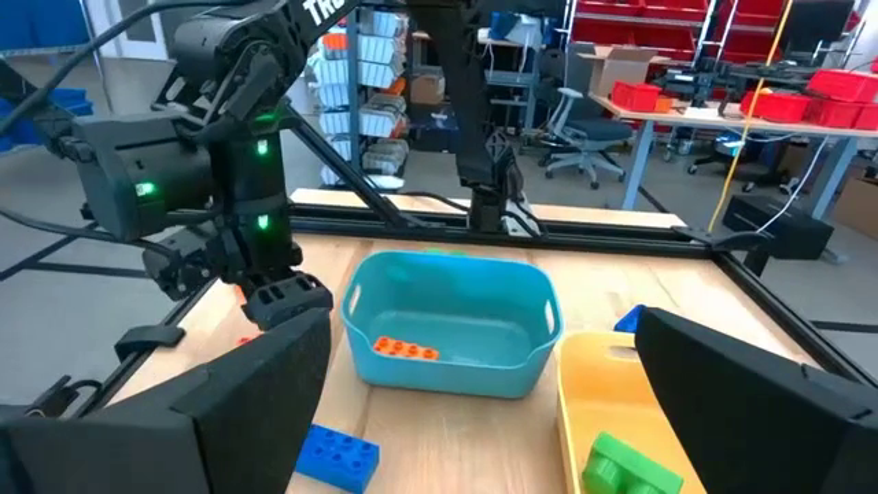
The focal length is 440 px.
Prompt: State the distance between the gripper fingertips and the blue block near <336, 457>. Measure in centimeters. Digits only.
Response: 27.0

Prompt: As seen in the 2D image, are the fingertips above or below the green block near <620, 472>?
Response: above

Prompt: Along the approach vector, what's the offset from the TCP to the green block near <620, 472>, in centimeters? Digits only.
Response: 14.6

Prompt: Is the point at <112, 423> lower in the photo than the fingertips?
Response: yes

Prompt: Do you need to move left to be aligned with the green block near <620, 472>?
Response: no

